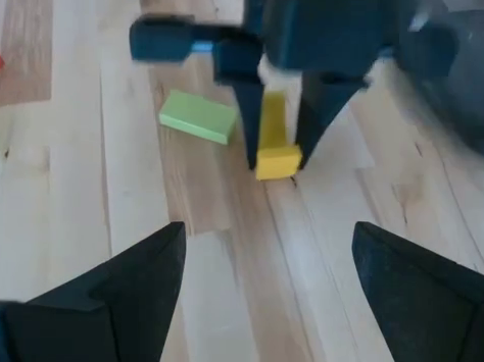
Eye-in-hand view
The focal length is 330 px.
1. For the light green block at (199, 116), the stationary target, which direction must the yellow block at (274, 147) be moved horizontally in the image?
Left.
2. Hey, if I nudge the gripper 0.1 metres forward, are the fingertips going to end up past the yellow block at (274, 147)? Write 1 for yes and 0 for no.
0
